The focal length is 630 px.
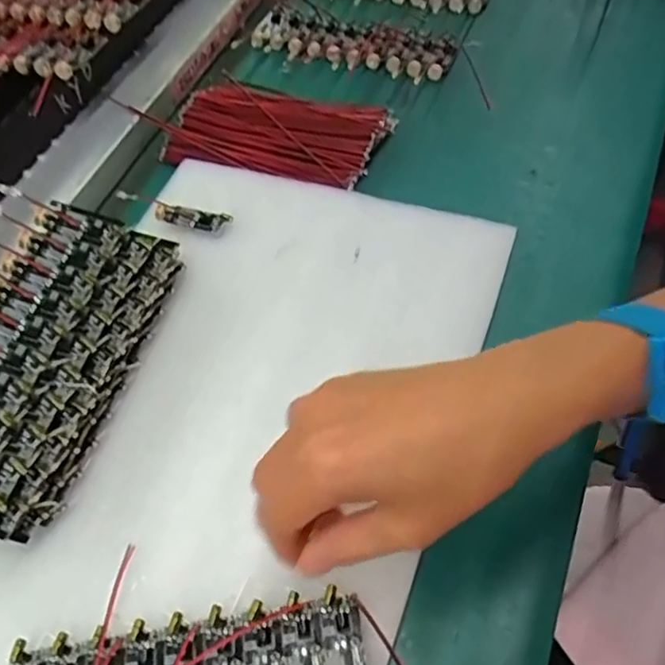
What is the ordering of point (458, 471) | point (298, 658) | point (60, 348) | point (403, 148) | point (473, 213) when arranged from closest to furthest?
point (458, 471)
point (298, 658)
point (60, 348)
point (473, 213)
point (403, 148)

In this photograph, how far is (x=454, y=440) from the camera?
19.9 cm

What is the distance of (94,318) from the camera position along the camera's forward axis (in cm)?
31.0

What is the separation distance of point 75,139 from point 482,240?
27.9 centimetres

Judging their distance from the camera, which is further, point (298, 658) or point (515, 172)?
point (515, 172)

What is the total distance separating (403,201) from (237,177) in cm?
10.7

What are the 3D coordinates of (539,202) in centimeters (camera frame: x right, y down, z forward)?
(12.9, -8.0, 38.8)

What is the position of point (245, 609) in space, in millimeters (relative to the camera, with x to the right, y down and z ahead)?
(-35, 113, 254)

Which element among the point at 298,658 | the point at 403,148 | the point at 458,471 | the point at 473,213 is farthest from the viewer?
the point at 403,148

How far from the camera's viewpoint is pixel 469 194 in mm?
384

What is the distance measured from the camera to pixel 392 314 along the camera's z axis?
33.3 centimetres

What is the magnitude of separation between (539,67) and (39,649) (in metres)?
0.462

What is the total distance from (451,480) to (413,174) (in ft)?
0.815

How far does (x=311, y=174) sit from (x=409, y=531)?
26.3 centimetres

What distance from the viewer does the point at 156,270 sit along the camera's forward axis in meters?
0.336

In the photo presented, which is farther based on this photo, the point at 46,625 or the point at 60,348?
the point at 60,348

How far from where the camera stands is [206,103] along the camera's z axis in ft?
1.427

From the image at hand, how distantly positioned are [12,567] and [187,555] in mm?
80

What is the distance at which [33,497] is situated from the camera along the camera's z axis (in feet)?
0.893

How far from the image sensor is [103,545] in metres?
0.276

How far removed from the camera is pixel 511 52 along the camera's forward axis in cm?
46.0

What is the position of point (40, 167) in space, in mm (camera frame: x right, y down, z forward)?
(-191, -108, 419)

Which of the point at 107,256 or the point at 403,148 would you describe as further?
the point at 403,148
